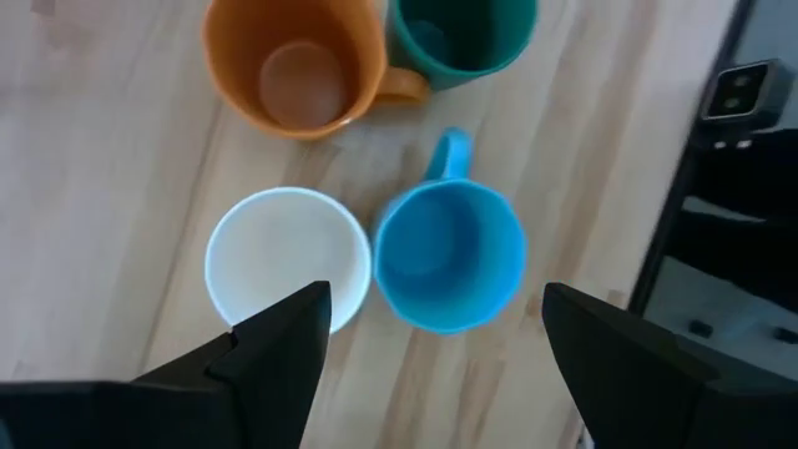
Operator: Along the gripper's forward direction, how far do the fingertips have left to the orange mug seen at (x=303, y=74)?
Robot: 206mm.
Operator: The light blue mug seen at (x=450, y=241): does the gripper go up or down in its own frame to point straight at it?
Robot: Down.
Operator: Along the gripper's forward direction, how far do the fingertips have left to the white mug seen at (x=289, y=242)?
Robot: 180mm.
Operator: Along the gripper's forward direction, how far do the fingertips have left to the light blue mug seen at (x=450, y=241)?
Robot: 199mm.
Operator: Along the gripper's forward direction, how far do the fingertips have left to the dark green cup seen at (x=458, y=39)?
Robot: 229mm.
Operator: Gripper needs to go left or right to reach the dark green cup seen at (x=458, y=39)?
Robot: Right.
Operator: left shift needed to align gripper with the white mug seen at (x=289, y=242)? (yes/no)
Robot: Yes.
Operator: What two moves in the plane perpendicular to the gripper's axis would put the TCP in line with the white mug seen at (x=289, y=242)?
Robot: Left by 94mm, down by 56mm.
